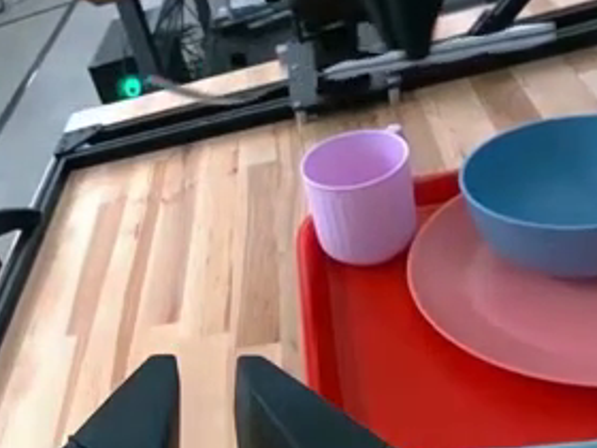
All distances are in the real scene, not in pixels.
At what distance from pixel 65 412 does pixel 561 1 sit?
773mm

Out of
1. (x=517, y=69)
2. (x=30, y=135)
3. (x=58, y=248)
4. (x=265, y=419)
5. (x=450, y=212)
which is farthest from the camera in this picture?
(x=30, y=135)

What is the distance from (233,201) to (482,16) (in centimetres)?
36.2

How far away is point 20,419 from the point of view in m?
0.546

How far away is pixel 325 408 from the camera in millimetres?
87

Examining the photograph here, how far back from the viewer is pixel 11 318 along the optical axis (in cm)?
66.3

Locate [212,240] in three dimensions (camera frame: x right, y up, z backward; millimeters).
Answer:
(-91, -17, -709)

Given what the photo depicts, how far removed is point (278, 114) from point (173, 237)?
0.245 metres

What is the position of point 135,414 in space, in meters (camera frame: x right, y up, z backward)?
(-0.019, -0.023, -0.079)

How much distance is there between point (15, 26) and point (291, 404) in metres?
5.415

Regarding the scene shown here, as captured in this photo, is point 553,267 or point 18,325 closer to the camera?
point 553,267

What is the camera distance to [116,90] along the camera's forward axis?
236.2 centimetres

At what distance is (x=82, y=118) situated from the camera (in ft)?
3.357

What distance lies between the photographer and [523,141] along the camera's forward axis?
0.606 m

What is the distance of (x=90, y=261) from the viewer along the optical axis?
28.32 inches

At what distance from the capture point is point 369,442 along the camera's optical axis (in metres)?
0.078

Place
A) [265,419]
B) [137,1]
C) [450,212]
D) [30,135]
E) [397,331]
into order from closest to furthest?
[265,419]
[397,331]
[450,212]
[137,1]
[30,135]

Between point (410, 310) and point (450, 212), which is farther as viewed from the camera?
point (450, 212)

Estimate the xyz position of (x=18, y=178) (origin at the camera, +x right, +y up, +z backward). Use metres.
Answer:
(-1.247, 0.211, -2.923)

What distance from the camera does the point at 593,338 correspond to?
1.675 feet

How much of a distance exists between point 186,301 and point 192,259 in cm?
6.5

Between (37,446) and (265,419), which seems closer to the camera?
(265,419)

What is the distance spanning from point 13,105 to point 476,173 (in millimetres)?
3561
